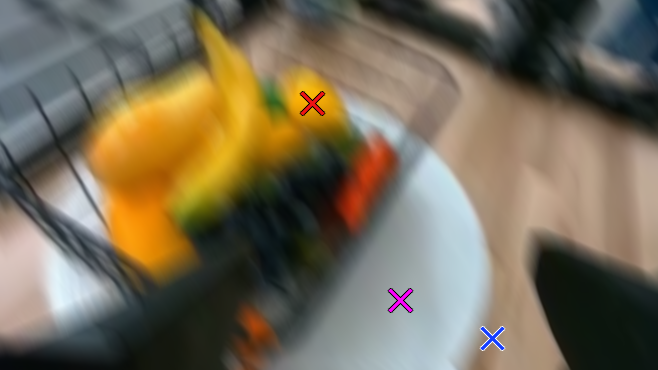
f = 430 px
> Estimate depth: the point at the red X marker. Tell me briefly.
I'd say 39 centimetres.
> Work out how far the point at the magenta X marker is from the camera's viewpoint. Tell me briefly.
35 centimetres.
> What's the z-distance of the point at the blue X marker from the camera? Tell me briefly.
About 34 centimetres from the camera.
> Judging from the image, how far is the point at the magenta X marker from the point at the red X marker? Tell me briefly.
About 19 centimetres, straight-line.
